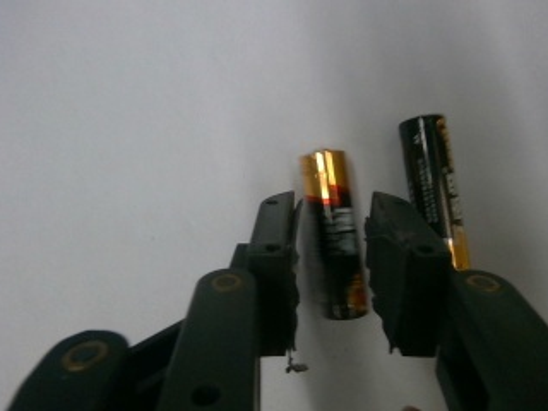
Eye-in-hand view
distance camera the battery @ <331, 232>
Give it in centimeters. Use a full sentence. The depth of the battery @ <331, 232> is 10.0 cm.
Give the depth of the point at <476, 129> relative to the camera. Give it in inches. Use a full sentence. From where the picture was taken, the point at <476, 129> is about 4.7 in away.
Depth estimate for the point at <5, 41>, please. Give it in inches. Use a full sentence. The point at <5, 41> lies at roughly 5.0 in from the camera.
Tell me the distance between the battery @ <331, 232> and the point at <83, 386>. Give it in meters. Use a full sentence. Between the battery @ <331, 232> and the point at <83, 386>, the distance is 0.066 m.
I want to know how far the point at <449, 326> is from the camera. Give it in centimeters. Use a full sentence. The depth of the point at <449, 326> is 6.9 cm.
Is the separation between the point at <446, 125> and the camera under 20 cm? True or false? true
